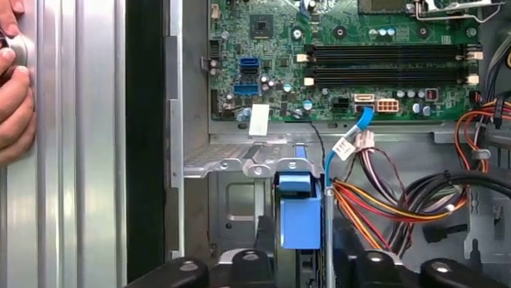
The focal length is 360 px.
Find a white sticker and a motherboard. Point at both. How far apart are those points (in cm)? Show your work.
White sticker: at (260, 110), depth ≈ 27.4 cm
Motherboard: at (317, 37), depth ≈ 32.9 cm
Gap across the image ≈ 8.0 cm
Depth gap = 32.9 - 27.4 = 5.5 cm
Total distance = sqrt(gap across the image^2 + depth gap^2) = sqrt(8.0^2 + 5.5^2) = 9.7 cm
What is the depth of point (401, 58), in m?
0.322
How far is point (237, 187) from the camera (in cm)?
34.6
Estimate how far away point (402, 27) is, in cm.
32.8
